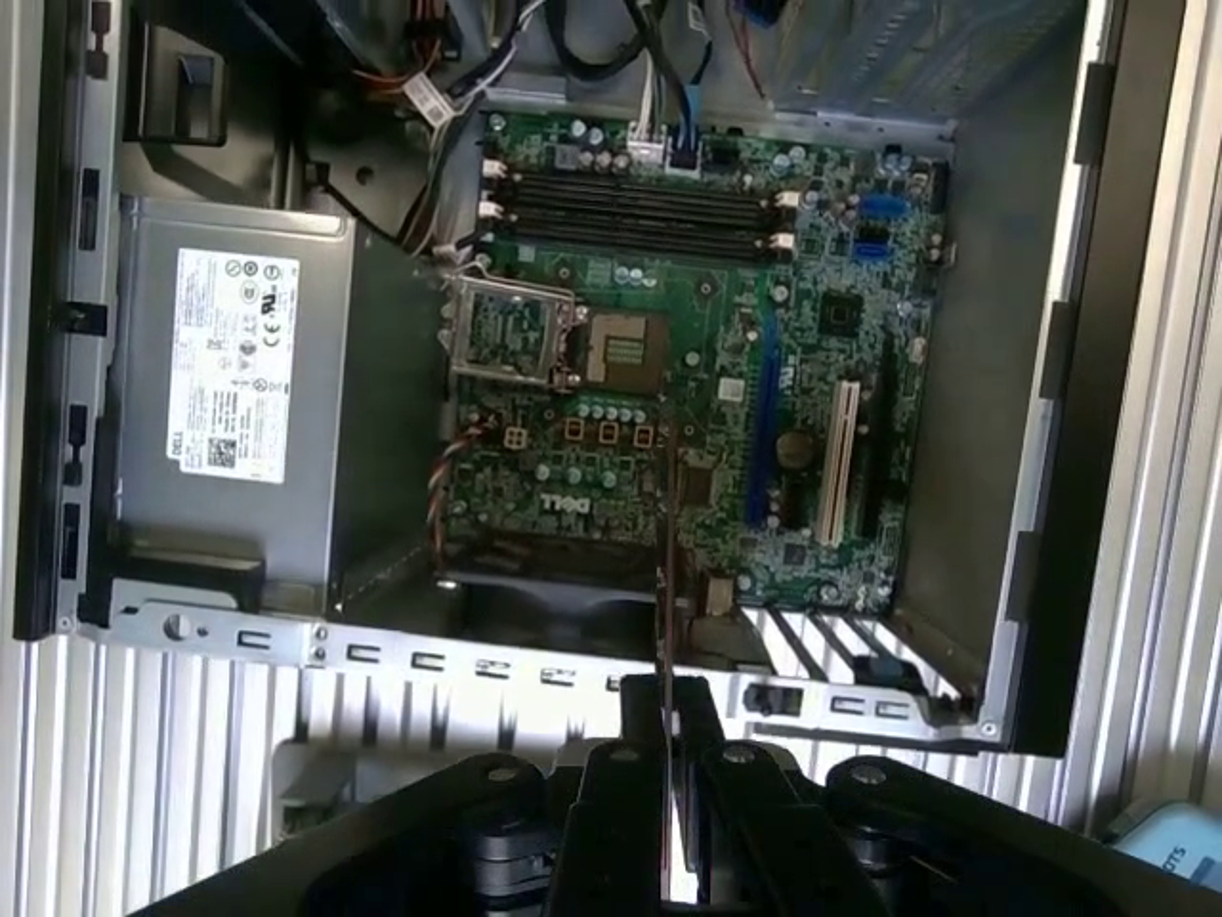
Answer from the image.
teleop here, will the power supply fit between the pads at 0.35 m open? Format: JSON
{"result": true}

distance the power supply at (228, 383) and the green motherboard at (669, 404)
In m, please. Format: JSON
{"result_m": 0.216}

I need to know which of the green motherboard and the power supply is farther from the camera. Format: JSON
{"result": "green motherboard"}

